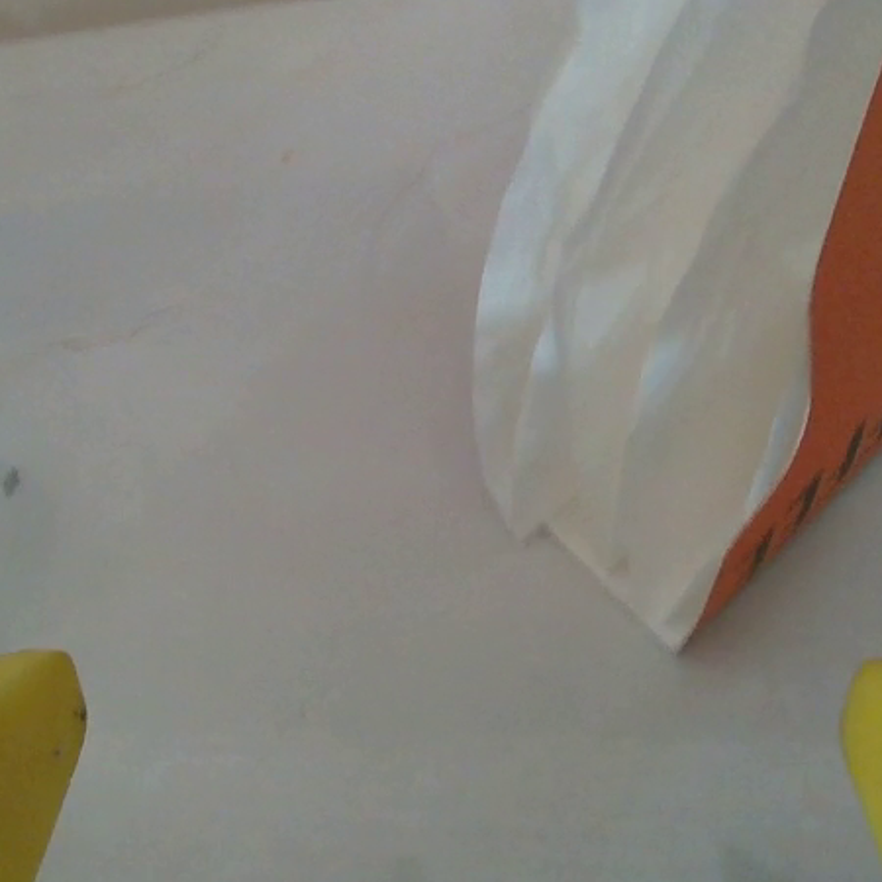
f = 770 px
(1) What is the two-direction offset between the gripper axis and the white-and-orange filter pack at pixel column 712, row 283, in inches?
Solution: 1.6 inches to the right, then 1.4 inches up
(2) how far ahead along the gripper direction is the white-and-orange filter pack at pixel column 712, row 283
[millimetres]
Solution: 54 millimetres
